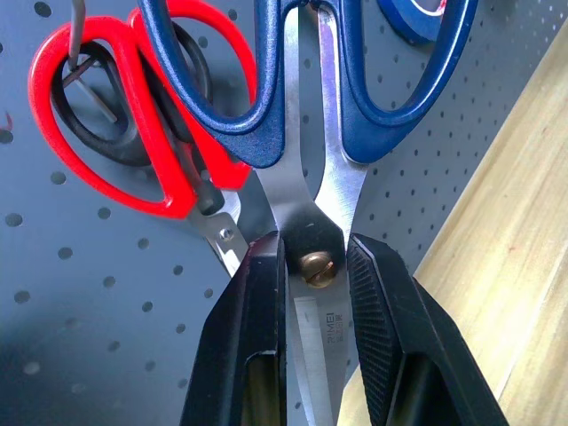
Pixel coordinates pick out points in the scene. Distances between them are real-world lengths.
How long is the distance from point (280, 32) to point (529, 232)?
29.0 centimetres

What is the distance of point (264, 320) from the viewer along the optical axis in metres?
0.065

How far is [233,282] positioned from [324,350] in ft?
0.170

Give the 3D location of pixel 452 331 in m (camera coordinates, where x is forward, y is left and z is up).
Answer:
(0.065, -0.032, -0.022)

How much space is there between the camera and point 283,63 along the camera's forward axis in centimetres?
8.1

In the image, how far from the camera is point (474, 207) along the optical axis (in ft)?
1.047

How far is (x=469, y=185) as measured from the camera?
33.7 cm

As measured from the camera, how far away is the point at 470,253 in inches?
11.66

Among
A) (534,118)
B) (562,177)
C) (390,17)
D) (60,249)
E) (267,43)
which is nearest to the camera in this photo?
(267,43)

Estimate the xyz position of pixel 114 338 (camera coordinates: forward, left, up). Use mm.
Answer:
(186, 91, -66)

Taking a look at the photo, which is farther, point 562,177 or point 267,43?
point 562,177

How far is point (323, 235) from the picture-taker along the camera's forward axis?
0.098m

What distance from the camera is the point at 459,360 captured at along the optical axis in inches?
2.38

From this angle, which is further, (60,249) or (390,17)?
(390,17)

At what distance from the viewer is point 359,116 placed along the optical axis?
0.085 metres

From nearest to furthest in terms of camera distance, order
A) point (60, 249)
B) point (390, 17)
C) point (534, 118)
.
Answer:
point (60, 249) < point (390, 17) < point (534, 118)

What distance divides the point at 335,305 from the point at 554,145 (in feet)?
1.072

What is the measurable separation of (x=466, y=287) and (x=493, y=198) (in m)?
0.092

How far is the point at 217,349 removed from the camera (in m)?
0.062

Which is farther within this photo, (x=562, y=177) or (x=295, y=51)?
(x=562, y=177)

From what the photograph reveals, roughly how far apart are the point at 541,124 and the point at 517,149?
0.120 feet

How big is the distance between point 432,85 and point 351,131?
23 millimetres

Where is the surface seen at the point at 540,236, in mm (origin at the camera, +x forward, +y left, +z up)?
(272, -205, -16)
